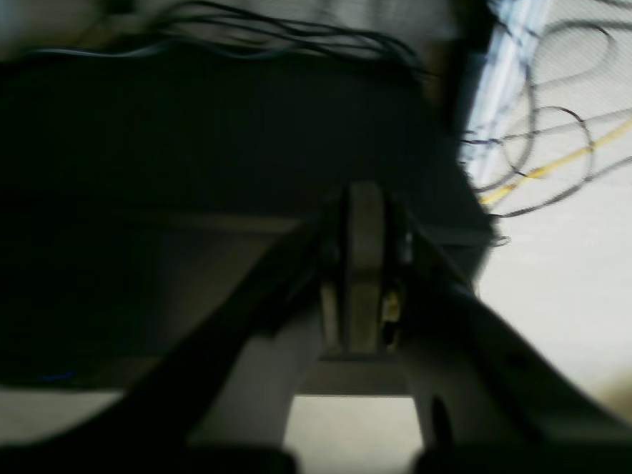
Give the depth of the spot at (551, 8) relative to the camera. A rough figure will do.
285 mm
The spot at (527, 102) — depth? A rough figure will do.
332 mm
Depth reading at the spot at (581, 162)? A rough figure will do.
363 mm
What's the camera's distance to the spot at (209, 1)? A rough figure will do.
310 mm
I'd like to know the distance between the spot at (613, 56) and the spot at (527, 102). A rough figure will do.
77 mm
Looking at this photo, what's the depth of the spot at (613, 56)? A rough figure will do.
304 mm
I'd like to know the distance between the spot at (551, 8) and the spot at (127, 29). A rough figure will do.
340 mm
